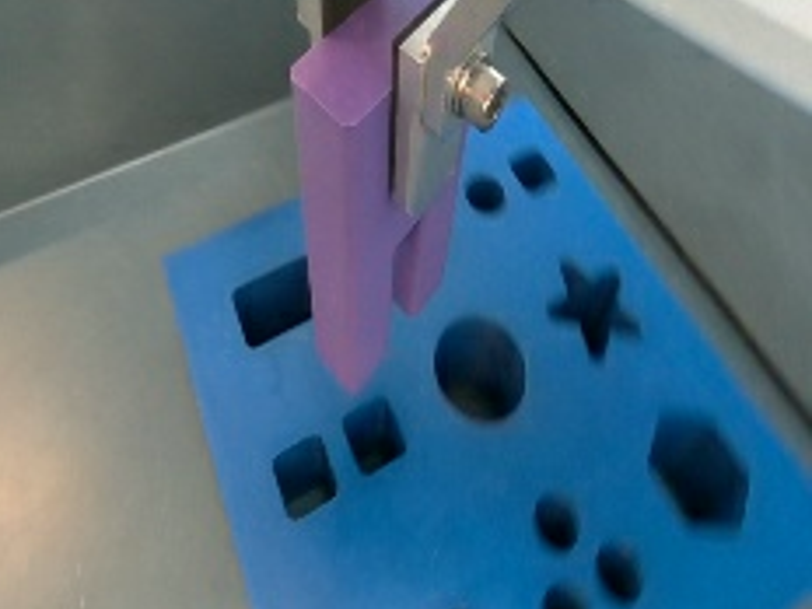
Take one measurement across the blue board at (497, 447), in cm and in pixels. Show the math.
True size ≈ 22.7 cm
Opposite edges: (240, 559), (712, 354)
Size in the image = √((712 - 240)² + (559 - 354)²) = 515 px
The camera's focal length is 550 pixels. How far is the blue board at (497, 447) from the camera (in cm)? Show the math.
Distance = focal length × true size / size in the image = 550 × 22.7 / 515 = 24.2 cm
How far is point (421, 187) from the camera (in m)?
0.141
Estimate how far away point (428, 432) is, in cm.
24.0
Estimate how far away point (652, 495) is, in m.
0.229
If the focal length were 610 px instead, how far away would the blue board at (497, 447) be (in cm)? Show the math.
Distance = focal length × true size / size in the image = 610 × 22.7 / 515 = 26.9 cm
